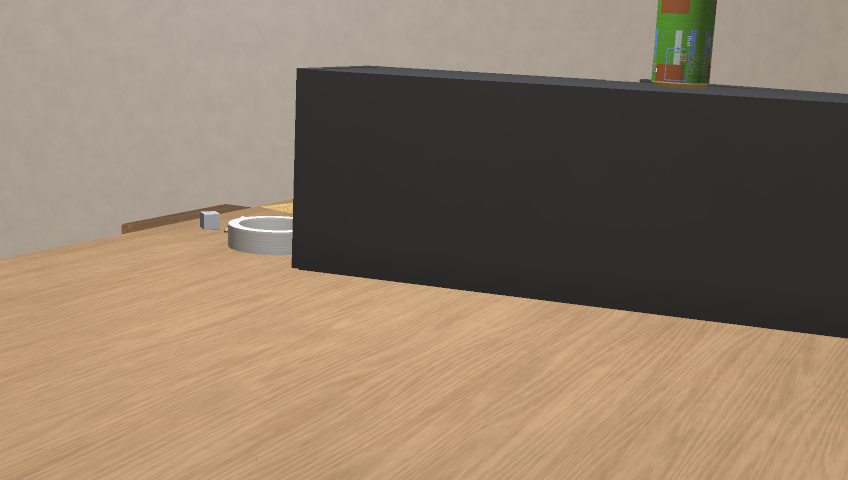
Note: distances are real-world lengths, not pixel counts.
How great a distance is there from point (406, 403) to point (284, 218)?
0.54m

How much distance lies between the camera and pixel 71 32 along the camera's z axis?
3.84m

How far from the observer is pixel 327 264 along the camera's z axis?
105.9 centimetres

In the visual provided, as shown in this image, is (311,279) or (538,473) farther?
(311,279)

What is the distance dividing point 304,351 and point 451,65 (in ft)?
11.06

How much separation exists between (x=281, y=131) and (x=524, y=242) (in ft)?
10.25

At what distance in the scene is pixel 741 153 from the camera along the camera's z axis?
0.92 meters

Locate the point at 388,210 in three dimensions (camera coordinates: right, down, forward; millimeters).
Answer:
(-33, -28, 1029)

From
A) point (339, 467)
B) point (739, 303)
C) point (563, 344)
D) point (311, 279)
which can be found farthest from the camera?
point (311, 279)

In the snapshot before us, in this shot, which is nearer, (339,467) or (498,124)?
(339,467)

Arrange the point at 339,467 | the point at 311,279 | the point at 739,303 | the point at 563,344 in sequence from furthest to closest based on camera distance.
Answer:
the point at 311,279, the point at 739,303, the point at 563,344, the point at 339,467

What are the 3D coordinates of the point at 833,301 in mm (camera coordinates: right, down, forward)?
(338, 51, 911)

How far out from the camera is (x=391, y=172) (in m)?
1.02

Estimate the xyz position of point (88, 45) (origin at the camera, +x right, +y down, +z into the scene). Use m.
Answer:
(-1.172, -0.680, 3.854)

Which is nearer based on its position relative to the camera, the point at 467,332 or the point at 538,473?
the point at 538,473

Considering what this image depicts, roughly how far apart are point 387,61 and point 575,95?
314.8cm

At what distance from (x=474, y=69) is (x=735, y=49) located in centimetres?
103.6

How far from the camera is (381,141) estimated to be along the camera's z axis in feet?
3.35

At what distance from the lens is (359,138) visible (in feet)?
3.37

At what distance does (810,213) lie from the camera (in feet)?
2.97

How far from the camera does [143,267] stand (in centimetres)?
104.8

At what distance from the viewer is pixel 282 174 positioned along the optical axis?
4.06 metres

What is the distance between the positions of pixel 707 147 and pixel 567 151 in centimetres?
11.9
